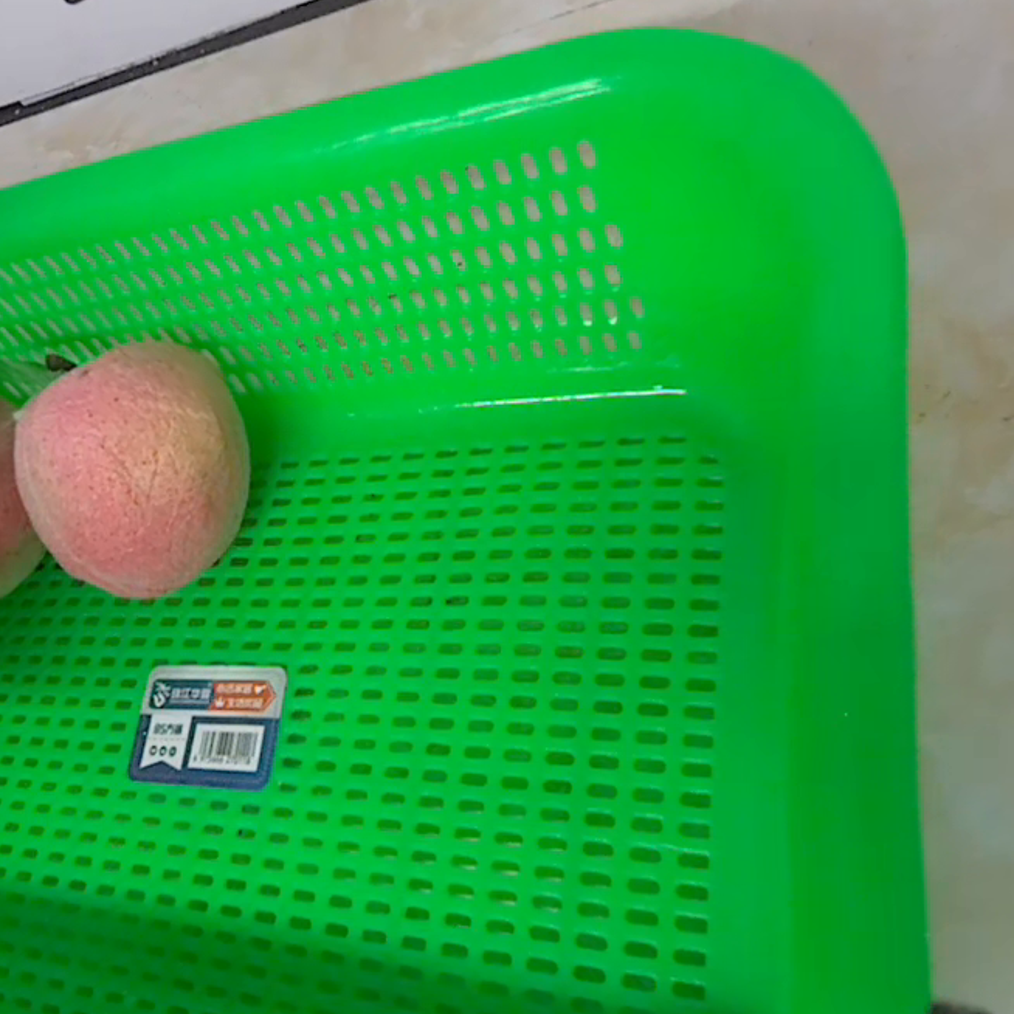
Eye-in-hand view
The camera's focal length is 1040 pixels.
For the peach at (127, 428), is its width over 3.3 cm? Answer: Yes
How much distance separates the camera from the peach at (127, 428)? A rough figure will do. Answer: The camera is separated from the peach at (127, 428) by 31 cm.
